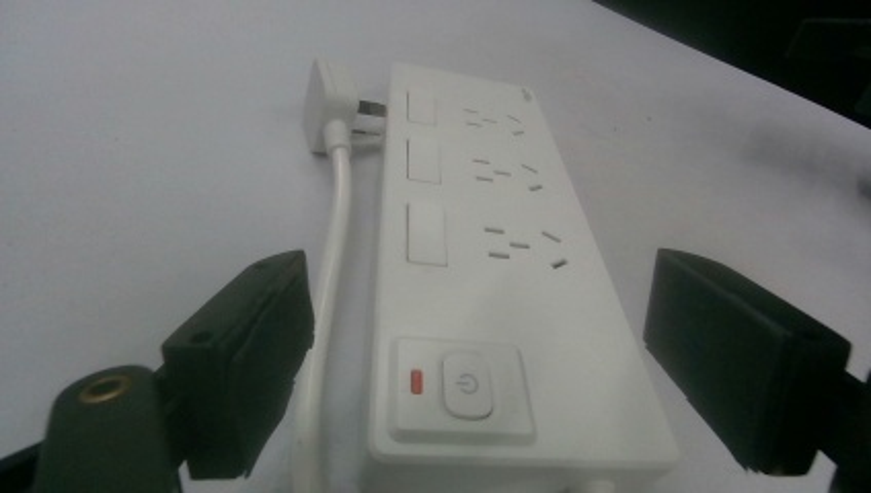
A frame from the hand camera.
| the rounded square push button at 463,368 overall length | 18 mm |
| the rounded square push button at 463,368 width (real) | 13 mm |
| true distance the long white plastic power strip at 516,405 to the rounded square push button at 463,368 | 17 mm |
